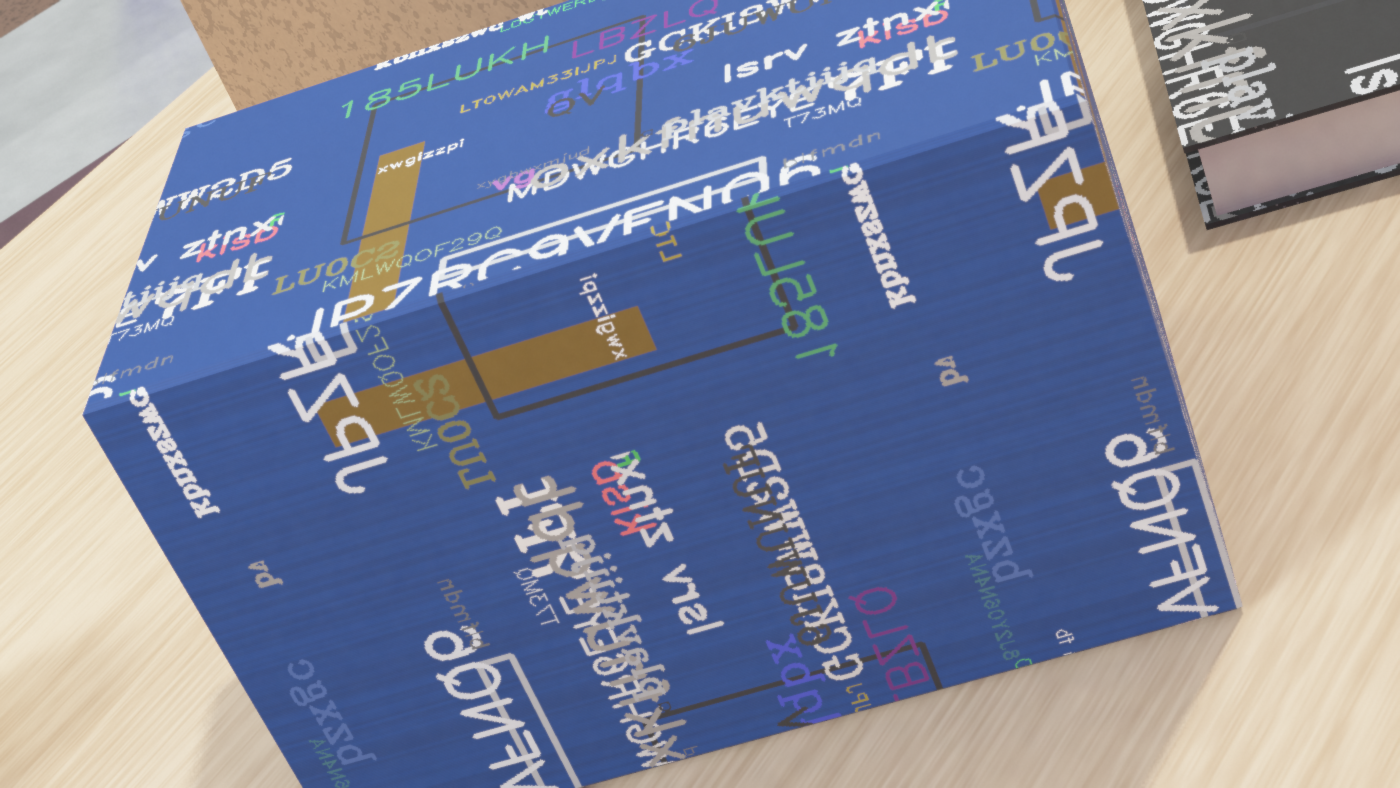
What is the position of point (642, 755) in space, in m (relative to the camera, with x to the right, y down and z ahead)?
(-0.007, 0.045, 0.319)

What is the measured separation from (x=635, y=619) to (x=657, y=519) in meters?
0.015

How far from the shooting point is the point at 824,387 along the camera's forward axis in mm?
289

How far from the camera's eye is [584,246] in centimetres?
28.0

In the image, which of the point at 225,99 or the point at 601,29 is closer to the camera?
the point at 601,29

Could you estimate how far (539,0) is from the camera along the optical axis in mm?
379

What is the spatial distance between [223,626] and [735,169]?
0.275ft

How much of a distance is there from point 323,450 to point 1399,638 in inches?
4.88

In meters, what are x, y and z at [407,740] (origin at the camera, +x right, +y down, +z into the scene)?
(-0.036, 0.043, 0.318)

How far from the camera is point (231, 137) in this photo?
33.9 centimetres

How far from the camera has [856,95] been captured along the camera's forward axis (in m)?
0.287

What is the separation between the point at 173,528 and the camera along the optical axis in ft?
0.984

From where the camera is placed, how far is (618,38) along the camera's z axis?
322 mm

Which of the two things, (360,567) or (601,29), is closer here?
(360,567)

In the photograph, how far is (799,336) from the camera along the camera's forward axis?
0.286 meters

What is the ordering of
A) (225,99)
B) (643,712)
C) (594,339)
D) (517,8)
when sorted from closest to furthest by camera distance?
1. (594,339)
2. (643,712)
3. (517,8)
4. (225,99)

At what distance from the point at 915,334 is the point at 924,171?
20mm
